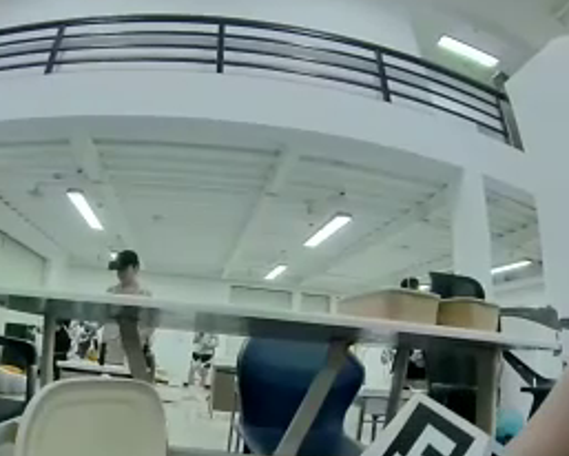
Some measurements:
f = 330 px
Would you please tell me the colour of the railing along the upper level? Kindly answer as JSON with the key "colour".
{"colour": "black"}
In the actual world, the point at (91, 448) is how far from the surface at (282, 350)? Roughly is fine.
0.9 metres
Tell me how far into the scene the surface at (355, 98) sits, measured from the camera. Roughly is fine.
2.9 metres
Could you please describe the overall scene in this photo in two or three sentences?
This is a bright indoor workspace with white walls, strip lights on the ceiling and an upper level edged by a dark railing. A long table crosses the view with boxes on its right side, and chairs stand around it. A person stands beyond the table on the left, and part of a black-and-white patterned marker is visible at the bottom right.
whats closer to the camera the point at (91, 448) or the surface at (421, 209)
the point at (91, 448)
